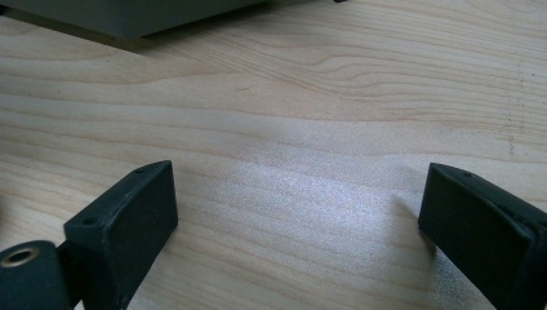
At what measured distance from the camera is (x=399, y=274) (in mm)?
64

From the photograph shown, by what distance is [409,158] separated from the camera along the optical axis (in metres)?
0.077

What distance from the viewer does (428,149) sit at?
0.078 meters

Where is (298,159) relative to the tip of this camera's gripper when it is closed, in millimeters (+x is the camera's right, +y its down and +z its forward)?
(-2, -5, -36)

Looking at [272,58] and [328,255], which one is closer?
[328,255]

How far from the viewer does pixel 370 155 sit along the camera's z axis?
0.077 m

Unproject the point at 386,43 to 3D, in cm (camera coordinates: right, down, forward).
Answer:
(3.9, -3.9, 9.7)

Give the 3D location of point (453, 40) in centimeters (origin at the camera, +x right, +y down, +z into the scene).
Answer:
(6.3, -4.0, 9.8)

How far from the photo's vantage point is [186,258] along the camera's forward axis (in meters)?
0.061

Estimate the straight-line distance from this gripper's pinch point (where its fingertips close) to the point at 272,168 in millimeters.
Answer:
38

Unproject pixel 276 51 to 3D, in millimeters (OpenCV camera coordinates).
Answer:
(1, -35, 94)

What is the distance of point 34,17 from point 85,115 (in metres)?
0.050

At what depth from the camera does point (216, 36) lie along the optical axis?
0.316 ft

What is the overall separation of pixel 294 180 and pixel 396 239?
2.9cm

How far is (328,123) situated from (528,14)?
92 millimetres

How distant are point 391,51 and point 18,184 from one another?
117mm

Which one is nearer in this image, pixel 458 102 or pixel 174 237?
pixel 174 237

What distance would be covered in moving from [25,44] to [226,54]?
6.7 cm

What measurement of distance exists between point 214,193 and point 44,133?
5.2cm

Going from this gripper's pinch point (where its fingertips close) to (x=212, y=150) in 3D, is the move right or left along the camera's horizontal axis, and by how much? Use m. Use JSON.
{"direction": "left", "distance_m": 0.026}

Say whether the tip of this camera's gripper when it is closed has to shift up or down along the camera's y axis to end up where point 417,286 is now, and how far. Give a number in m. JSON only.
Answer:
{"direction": "down", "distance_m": 0.023}

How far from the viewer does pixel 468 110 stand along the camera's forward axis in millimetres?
85

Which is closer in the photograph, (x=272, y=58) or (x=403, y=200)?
(x=403, y=200)

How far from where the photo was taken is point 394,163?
76mm

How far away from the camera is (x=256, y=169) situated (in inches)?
2.96
